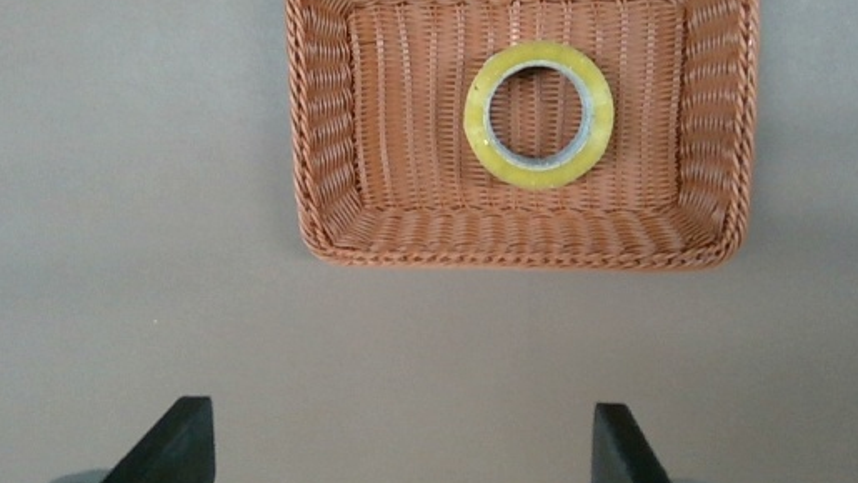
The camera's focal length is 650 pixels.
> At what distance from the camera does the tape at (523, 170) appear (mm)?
Maybe 505 millimetres.
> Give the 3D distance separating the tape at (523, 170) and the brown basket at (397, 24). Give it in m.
Looks like 0.162 metres.
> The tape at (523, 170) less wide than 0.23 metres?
yes
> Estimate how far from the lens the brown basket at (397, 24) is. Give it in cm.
53.5 centimetres, roughly.
